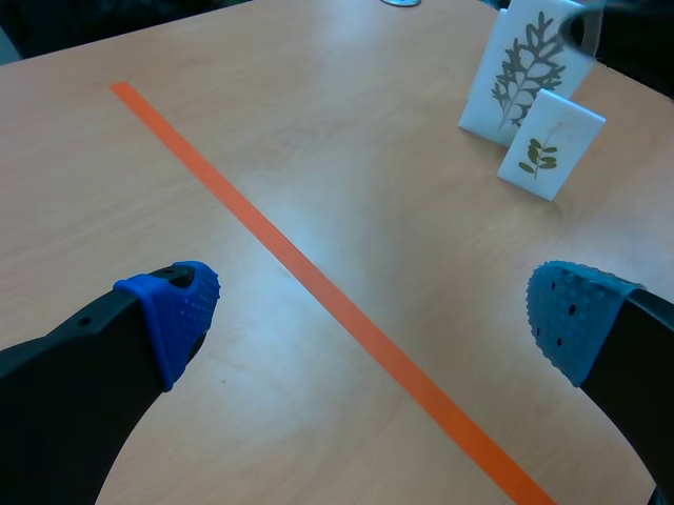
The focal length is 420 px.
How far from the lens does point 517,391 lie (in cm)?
29.1

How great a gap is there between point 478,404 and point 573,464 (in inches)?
2.68

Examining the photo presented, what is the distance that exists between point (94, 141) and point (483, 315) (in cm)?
38.2

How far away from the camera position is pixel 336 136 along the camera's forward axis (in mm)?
426

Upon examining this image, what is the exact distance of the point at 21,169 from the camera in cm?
35.8

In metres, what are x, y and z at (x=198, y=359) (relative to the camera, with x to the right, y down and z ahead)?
(-0.096, 0.067, 0.280)

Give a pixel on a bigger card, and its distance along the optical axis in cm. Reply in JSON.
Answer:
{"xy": [521, 74], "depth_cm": 39.6}

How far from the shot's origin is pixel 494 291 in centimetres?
33.8

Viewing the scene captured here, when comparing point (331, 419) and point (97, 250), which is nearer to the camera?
point (331, 419)

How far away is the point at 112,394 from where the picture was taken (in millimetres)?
77

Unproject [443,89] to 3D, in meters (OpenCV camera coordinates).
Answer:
(0.125, -0.208, 0.499)

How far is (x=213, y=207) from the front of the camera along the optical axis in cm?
35.6

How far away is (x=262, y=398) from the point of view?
0.887ft

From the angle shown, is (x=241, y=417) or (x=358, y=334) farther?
(x=358, y=334)

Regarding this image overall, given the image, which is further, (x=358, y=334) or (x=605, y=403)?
(x=358, y=334)

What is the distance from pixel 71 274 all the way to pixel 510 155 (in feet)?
1.308

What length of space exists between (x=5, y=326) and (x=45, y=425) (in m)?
0.283

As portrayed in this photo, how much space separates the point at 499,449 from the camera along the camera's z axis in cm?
26.7
